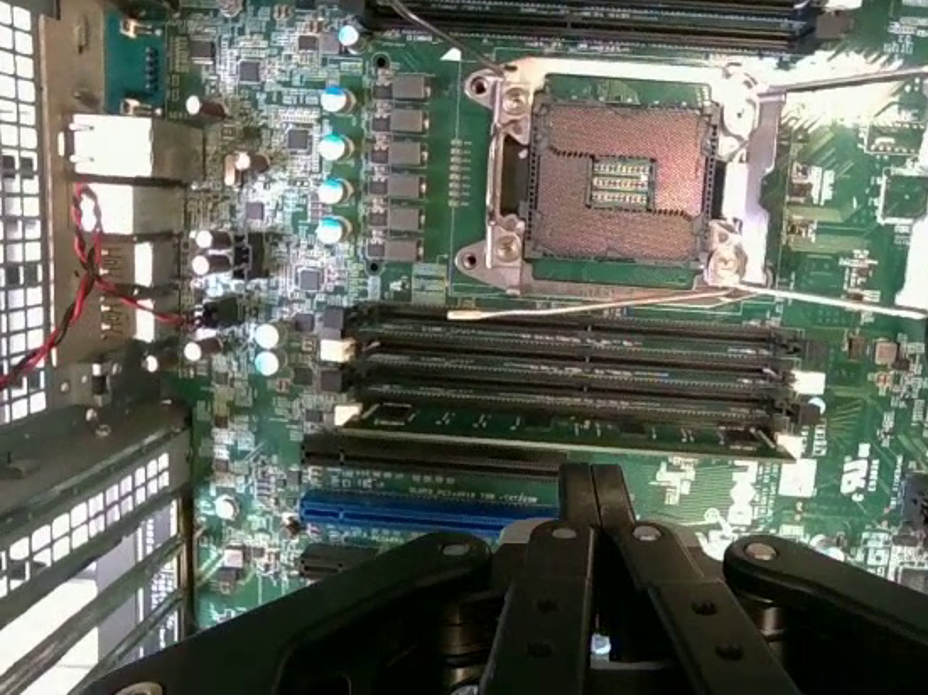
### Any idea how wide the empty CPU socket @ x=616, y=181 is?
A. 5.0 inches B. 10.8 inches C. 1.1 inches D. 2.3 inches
D

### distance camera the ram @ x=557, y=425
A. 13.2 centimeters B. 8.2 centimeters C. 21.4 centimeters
C

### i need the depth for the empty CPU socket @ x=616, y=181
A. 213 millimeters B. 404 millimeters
A

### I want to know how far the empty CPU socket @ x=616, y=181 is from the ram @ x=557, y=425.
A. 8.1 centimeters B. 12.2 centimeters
A

